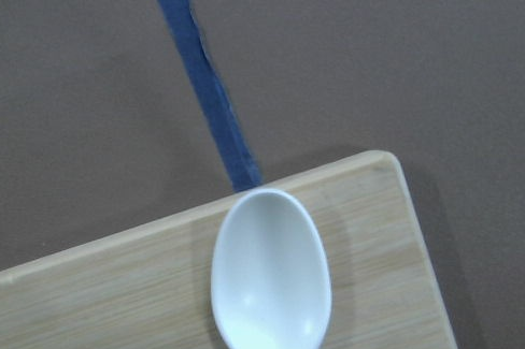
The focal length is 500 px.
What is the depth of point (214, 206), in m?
0.147
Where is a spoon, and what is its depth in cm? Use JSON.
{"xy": [269, 268], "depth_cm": 13.7}
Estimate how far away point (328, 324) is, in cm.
14.6
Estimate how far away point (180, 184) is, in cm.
16.1
